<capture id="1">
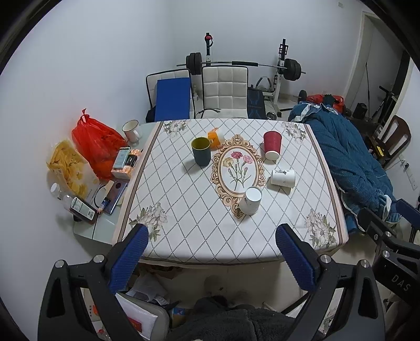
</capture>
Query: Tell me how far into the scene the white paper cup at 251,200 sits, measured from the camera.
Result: About 47.5 cm.
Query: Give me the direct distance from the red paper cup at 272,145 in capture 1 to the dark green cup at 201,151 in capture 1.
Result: About 29.9 cm.
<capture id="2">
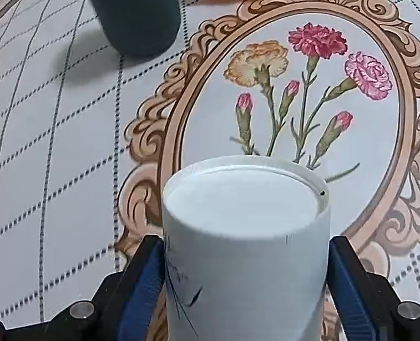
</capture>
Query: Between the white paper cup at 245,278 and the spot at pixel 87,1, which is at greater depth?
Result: The spot at pixel 87,1.
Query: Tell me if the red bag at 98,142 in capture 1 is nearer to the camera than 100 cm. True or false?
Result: True.
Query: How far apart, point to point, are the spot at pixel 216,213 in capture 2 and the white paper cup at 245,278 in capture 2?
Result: About 1.9 cm.
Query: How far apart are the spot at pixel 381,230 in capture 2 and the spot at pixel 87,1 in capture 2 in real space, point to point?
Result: About 30.5 cm.
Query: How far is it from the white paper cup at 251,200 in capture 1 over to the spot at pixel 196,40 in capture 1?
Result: About 224.2 cm.
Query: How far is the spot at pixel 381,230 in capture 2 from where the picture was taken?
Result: About 14.9 cm.
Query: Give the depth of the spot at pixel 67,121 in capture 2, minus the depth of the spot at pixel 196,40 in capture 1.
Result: -136.9 cm.
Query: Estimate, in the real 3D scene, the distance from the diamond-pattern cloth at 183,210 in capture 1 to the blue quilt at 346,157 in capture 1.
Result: About 144.6 cm.
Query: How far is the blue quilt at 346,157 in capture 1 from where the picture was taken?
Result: About 106.4 cm.
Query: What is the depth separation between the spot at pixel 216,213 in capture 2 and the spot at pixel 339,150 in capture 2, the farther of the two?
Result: About 7.9 cm.
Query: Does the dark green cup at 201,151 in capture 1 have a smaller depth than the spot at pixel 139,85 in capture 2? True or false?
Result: False.
